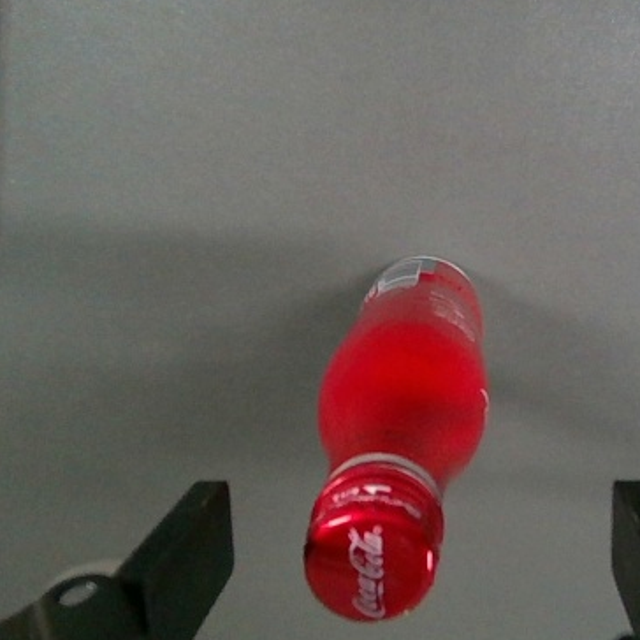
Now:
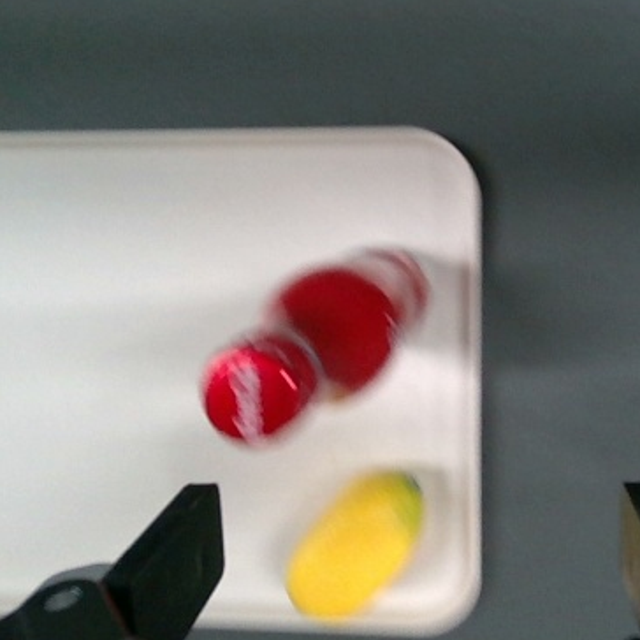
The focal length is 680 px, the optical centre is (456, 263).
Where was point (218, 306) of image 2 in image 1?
out of view
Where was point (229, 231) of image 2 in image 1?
out of view
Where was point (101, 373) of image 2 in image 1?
out of view
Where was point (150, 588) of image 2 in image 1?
on the gripper
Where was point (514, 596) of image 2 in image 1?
[7, 269]
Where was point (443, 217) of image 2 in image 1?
out of view
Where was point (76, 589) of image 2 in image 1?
on the gripper
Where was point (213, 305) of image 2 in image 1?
out of view
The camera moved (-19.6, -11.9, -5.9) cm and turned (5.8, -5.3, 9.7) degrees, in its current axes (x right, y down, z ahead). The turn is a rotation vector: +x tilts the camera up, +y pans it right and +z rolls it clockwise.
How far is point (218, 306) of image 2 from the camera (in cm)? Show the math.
Same point in image 1: out of view, so can't triangulate
Depth ~ 35.9 cm
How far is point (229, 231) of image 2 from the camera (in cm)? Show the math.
Same point in image 1: out of view, so can't triangulate
Depth ~ 35.6 cm
